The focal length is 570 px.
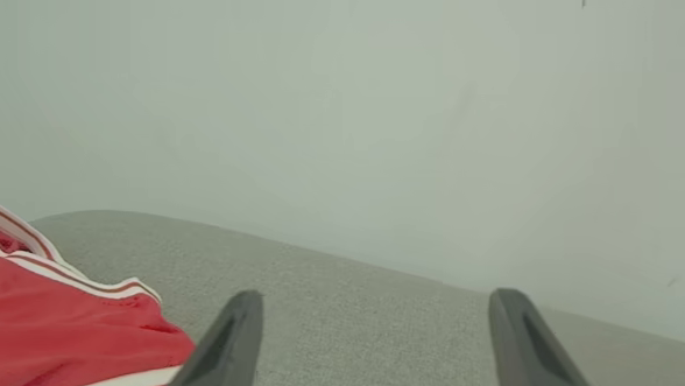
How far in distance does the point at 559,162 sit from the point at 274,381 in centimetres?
40.6

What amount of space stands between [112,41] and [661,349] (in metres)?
0.617

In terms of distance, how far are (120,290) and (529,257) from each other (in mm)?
440

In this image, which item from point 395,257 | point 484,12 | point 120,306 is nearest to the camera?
point 120,306

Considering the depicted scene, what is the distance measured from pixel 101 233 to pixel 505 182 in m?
0.391

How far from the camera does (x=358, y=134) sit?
622 mm

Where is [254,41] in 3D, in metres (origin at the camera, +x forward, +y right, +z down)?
(0.624, -0.088, -0.152)

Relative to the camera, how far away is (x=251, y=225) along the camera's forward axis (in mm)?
673

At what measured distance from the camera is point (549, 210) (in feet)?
1.956

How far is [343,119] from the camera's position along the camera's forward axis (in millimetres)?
622

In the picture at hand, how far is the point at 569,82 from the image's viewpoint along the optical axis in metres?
0.567

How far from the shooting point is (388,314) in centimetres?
39.8

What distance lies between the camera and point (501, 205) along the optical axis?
605 millimetres

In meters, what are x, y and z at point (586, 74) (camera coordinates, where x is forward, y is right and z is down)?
(0.562, 0.236, -0.113)

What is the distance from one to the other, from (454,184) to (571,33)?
0.179 meters

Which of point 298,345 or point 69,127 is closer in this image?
point 298,345

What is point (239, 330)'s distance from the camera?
3.65 inches

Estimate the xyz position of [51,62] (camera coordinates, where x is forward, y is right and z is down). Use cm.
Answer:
(67.7, -32.0, -14.1)

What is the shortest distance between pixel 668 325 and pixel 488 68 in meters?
0.343

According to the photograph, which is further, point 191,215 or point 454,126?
point 191,215

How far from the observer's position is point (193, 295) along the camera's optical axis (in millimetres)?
383

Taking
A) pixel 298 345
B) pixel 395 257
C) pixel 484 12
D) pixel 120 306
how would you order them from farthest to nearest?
pixel 395 257
pixel 484 12
pixel 298 345
pixel 120 306

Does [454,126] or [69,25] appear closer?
[454,126]
